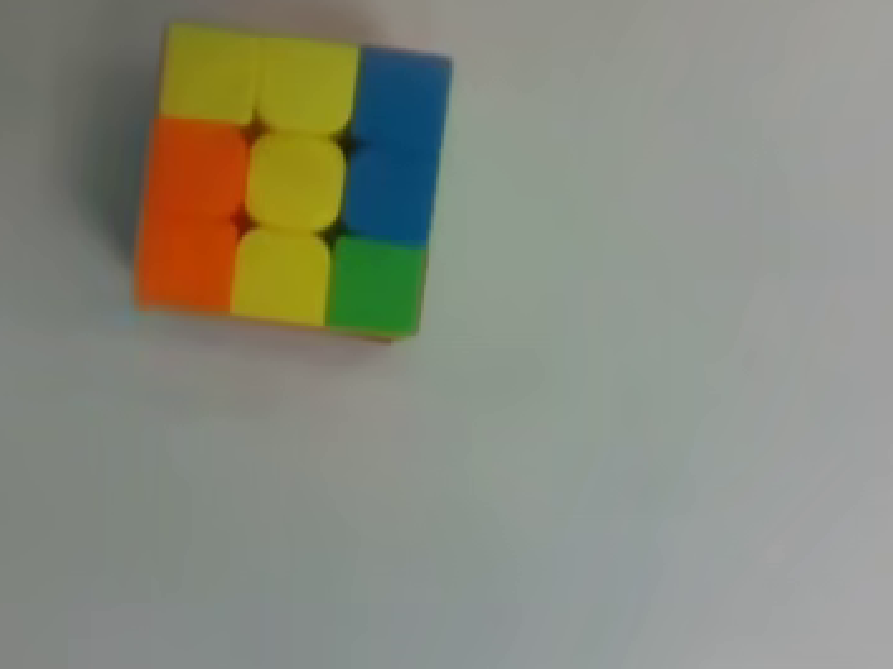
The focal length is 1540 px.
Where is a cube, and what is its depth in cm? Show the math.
Position in the image: (293, 177)
Edges: (149, 162), (434, 201)
Size in pixels = √((434 - 149)² + (201 - 162)²) = 288 px
Physical size ≈ 5.5 cm
Distance = focal length × physical size / size in pixels = 1540 × 5.5 / 288 = 29.4 cm
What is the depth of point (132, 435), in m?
0.357
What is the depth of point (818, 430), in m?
0.365
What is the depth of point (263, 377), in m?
0.357
